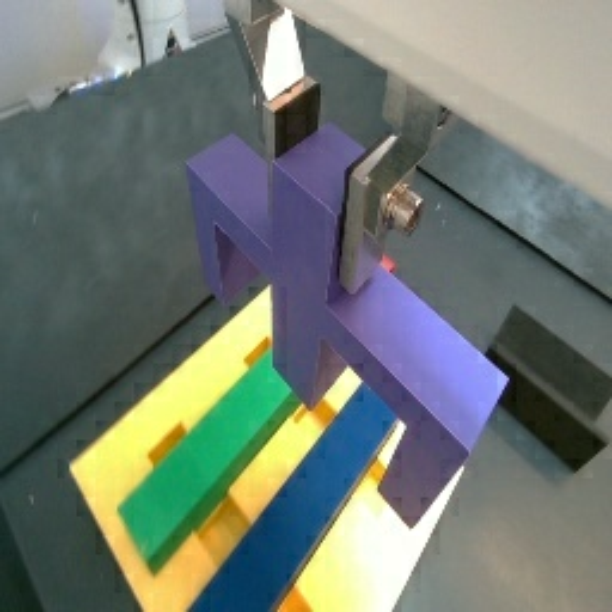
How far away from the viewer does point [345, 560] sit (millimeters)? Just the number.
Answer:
276
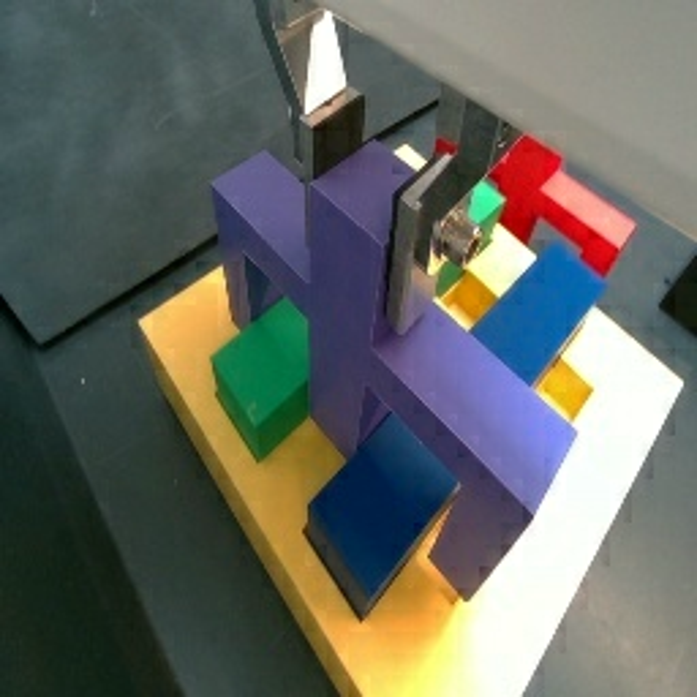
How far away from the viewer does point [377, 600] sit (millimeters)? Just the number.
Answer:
177
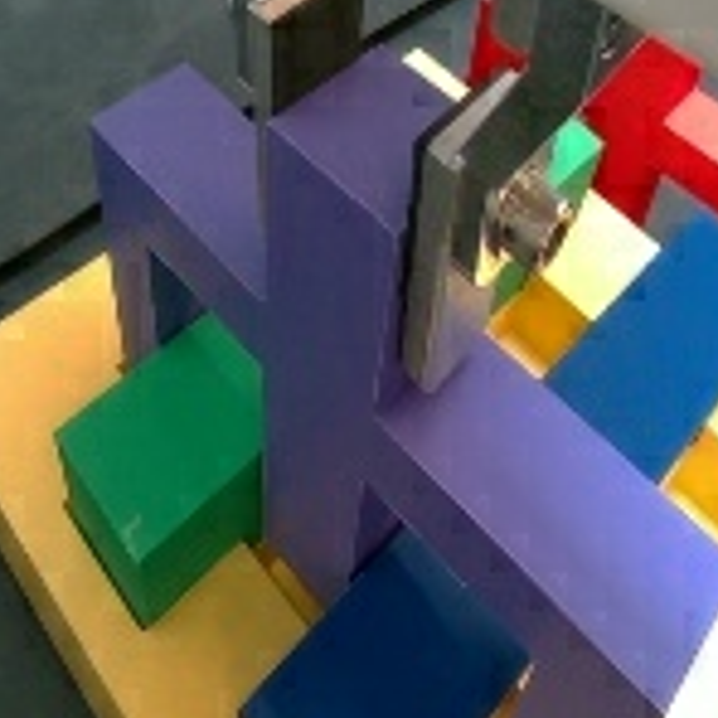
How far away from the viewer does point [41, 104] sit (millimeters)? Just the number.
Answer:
330
